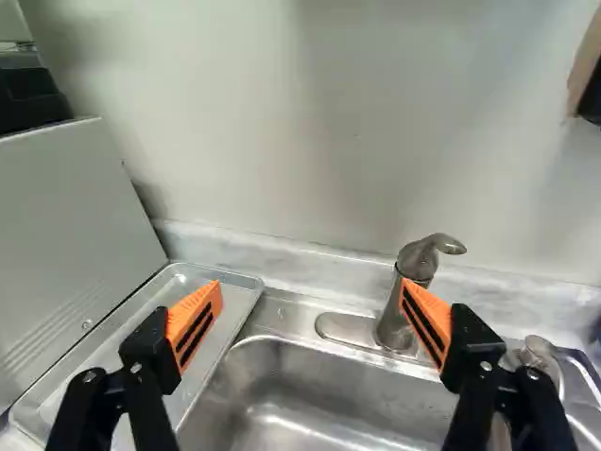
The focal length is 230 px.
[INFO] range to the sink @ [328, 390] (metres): 0.38
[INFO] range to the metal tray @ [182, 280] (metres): 0.49
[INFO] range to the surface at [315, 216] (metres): 0.41
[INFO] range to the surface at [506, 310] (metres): 0.36
